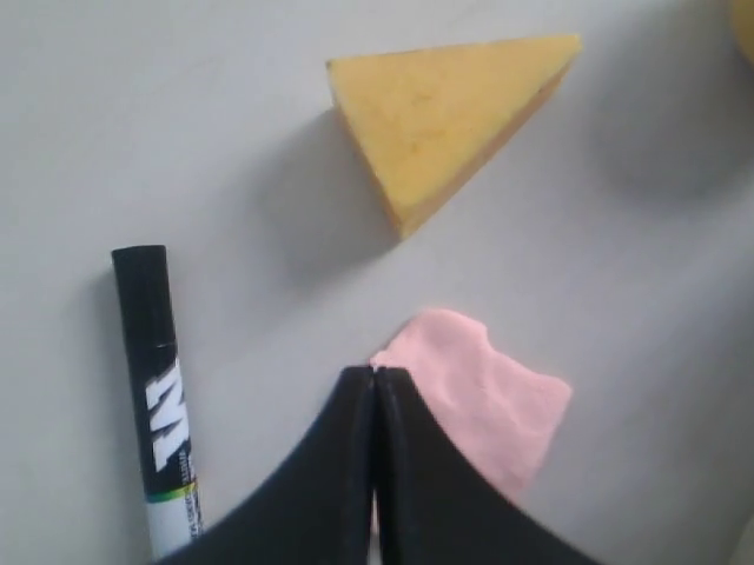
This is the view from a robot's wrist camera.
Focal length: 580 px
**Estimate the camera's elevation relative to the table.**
The camera is at 18.6 cm.

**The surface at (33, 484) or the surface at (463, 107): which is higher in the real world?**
The surface at (463, 107) is higher.

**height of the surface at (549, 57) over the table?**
It's 3.4 cm up.

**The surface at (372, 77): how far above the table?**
It's 3.4 cm up.

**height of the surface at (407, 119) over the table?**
It's 3.5 cm up.

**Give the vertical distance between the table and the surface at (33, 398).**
It's 0.0 cm up.

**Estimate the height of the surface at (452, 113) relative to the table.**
Its height is 3.5 cm.

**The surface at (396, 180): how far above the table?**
It's 3.5 cm up.

